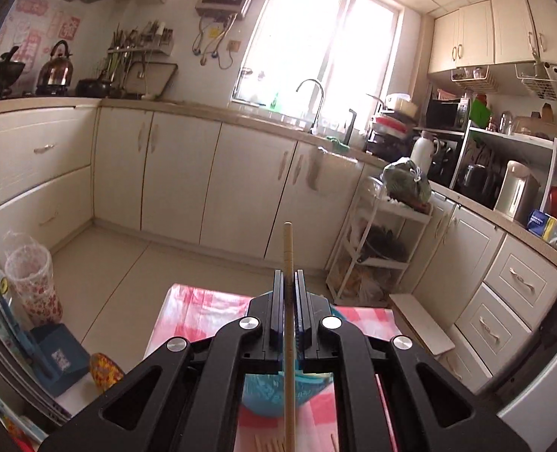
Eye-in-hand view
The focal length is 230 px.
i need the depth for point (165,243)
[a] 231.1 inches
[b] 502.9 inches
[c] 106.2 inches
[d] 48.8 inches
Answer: d
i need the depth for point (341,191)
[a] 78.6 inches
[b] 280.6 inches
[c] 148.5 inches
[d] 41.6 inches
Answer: d
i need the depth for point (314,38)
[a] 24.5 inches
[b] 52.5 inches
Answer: b
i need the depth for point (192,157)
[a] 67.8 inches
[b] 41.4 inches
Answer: b
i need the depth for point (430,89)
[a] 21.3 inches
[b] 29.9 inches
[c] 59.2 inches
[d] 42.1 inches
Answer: d
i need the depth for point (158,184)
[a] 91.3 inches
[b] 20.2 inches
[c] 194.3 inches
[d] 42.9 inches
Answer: d
